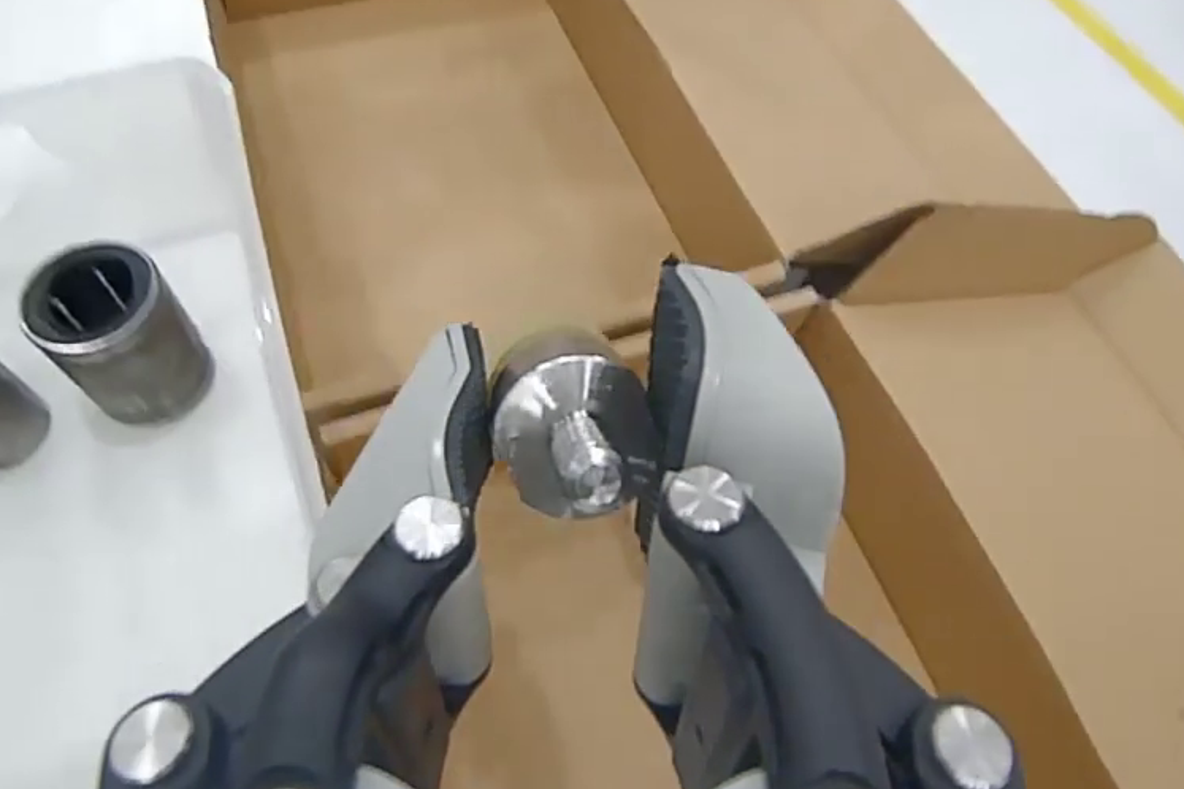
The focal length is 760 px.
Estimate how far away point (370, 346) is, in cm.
36.5
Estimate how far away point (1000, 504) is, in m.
0.29
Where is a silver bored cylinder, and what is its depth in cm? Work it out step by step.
Pixel: (138, 385)
Edge pixels: (51, 260), (195, 405)
Span in pixels = sqrt((195 - 51)^2 + (405 - 260)^2) = 204 px
Actual span ≈ 8.2 cm
Depth = focal length * actual span / span in pixels = 760 * 8.2 / 204 = 30.5 cm
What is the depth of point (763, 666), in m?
0.07
